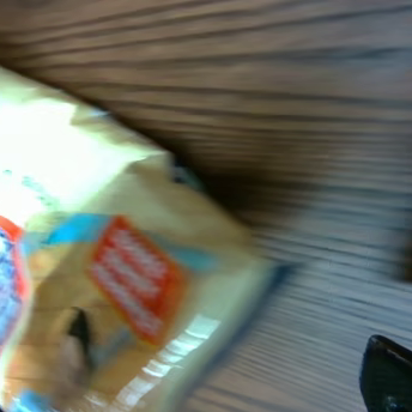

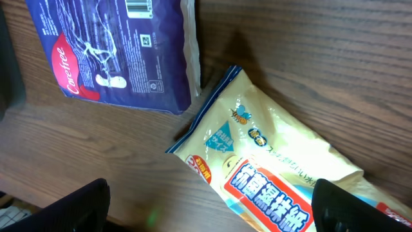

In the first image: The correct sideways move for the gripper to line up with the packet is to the left.
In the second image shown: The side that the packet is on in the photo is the left.
